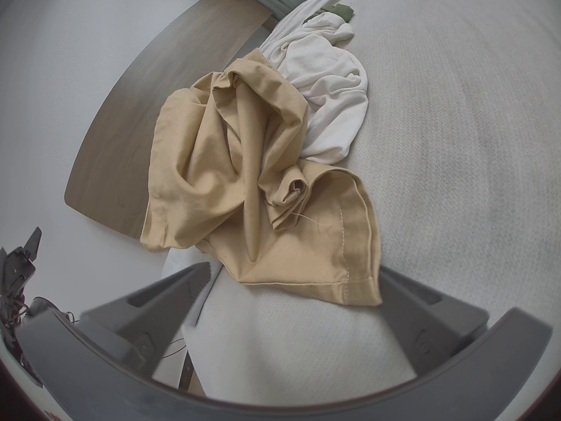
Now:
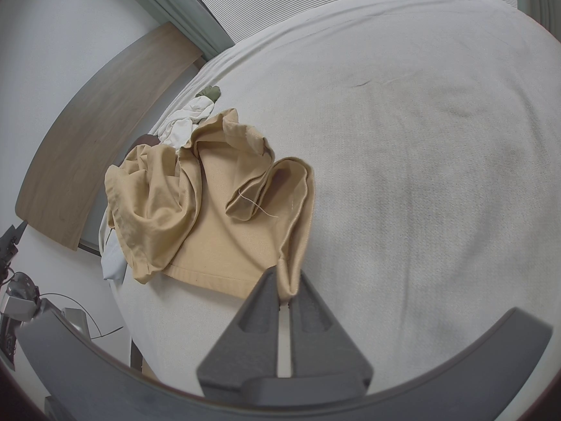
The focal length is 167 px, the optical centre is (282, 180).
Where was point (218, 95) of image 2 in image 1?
[351, 14]
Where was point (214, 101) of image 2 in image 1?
[346, 20]
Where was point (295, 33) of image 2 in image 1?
out of view
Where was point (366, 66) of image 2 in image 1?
out of view
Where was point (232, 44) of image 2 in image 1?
out of view
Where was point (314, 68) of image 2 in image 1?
out of view
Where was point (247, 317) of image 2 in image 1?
on the gripper
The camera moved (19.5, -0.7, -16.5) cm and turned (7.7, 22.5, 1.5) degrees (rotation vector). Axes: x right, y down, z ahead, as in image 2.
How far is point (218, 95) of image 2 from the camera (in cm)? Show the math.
Same point in image 1: (351, 14)
Lens distortion: too large to triangulate
Estimated depth: about 41.3 cm
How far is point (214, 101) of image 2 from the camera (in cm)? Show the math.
Same point in image 1: (346, 20)
Lens distortion: too large to triangulate
Estimated depth: about 41.0 cm
